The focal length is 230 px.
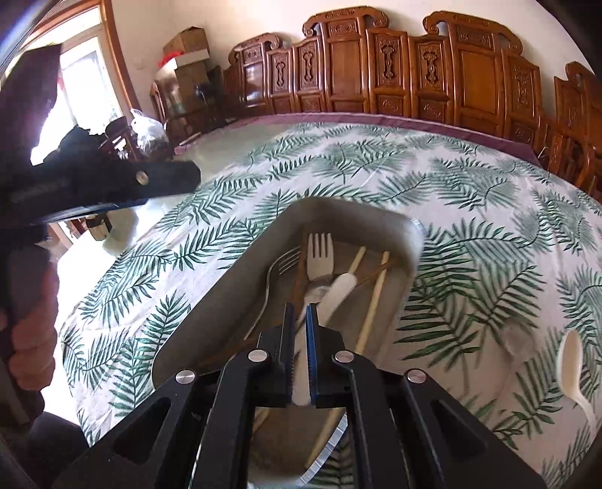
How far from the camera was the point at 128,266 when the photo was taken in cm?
29.7

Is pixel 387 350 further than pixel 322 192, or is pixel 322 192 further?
pixel 322 192

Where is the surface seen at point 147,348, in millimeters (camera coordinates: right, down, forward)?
(-157, 97, 187)

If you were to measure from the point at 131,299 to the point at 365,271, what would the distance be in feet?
0.942

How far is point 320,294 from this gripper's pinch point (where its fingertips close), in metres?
0.068

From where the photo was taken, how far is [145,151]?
4.303 feet

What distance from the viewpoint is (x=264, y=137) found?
58.3 centimetres

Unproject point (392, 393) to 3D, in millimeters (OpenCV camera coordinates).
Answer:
(32, 48, 64)

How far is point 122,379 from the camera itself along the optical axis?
0.162 metres

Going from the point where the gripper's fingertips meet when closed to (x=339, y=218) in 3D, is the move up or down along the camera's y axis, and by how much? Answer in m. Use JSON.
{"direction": "up", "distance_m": 0.070}

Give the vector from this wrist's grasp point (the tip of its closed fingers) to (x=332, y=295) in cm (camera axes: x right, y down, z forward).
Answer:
(2.4, -0.5, 4.3)

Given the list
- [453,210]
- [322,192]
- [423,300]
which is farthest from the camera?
[322,192]

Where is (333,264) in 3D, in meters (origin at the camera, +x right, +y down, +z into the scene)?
(0.031, 0.010, 0.212)

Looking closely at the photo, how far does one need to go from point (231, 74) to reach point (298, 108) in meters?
0.722

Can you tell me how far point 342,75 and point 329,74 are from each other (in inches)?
3.37

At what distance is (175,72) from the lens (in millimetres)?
1154

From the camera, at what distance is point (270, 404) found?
0.066 m

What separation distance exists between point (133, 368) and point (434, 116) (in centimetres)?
130.2

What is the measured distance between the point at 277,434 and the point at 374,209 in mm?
191

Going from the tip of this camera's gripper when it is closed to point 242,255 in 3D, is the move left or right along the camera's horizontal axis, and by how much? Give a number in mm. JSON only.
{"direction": "left", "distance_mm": 45}

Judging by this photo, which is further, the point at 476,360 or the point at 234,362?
the point at 476,360

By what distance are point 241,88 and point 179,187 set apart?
1.801 meters

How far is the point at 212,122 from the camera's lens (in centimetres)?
145.5

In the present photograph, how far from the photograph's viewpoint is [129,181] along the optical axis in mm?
75

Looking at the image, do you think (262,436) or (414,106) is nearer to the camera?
(262,436)

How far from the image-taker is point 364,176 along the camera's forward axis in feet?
1.075

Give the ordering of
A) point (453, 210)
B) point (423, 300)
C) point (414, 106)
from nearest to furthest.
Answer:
point (423, 300)
point (453, 210)
point (414, 106)
